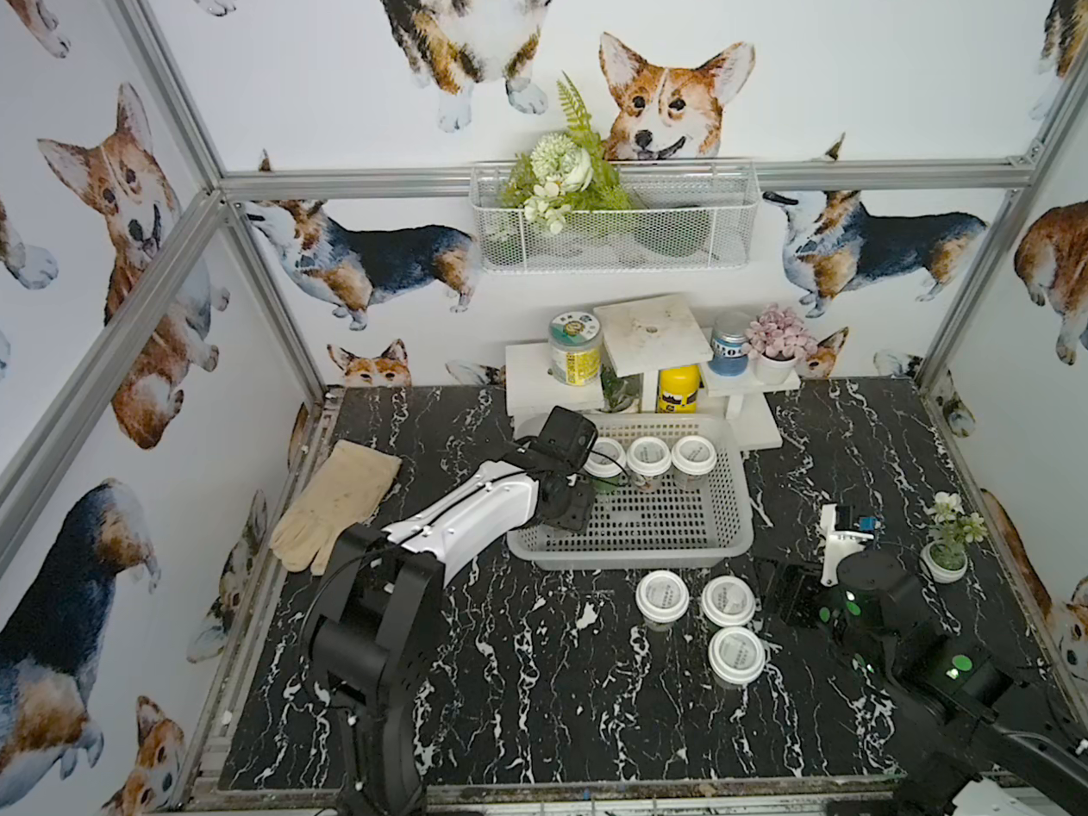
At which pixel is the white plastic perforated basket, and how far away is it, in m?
(672, 523), 1.037 m
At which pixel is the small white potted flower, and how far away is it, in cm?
(944, 557), 93.8 cm
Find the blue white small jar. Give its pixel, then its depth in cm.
(729, 355), 99.4 cm
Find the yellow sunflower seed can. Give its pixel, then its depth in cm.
(576, 338), 96.4 cm
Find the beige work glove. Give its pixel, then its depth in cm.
(349, 489), 108.5 cm
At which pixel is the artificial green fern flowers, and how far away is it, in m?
(557, 176), 0.811 m
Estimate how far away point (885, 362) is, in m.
1.261
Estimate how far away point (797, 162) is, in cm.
95.9
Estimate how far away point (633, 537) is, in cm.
101.8
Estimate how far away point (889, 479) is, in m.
1.100
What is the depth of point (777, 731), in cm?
84.3
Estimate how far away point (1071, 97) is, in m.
0.859
